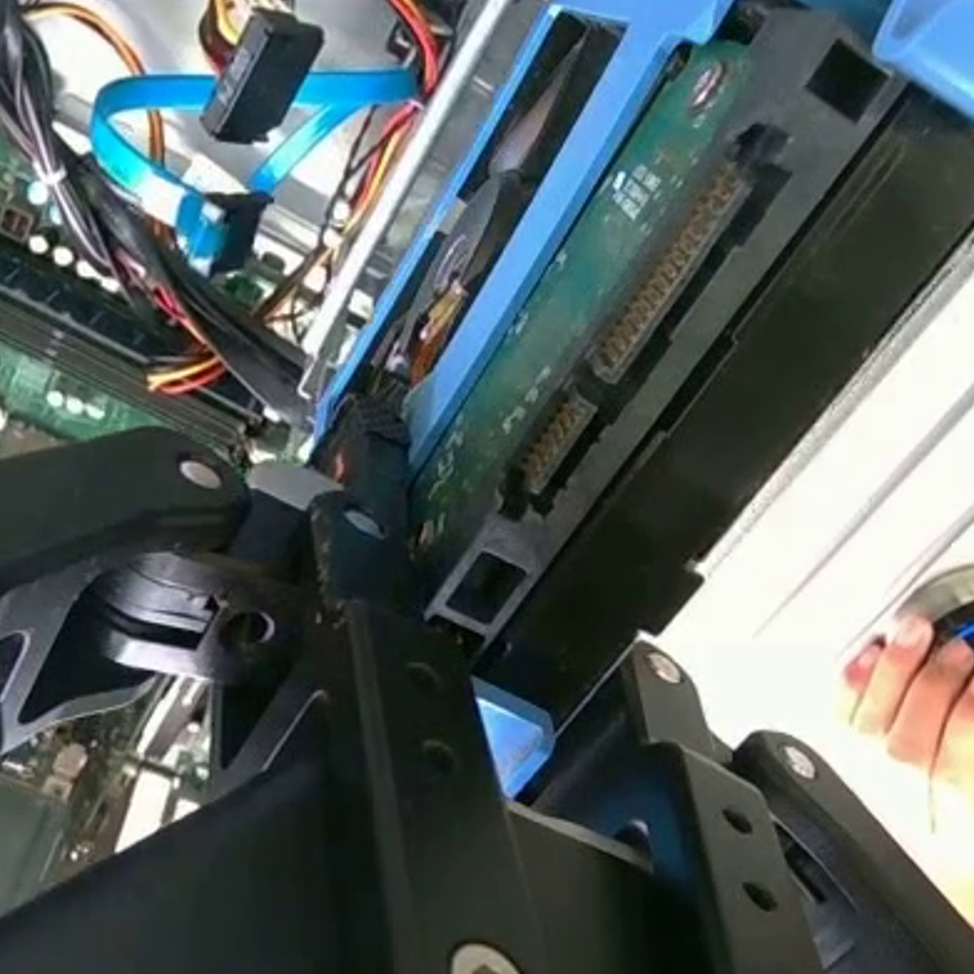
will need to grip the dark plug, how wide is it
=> 14 millimeters.
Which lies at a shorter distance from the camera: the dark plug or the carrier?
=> The carrier.
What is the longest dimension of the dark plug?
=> 25 millimeters.
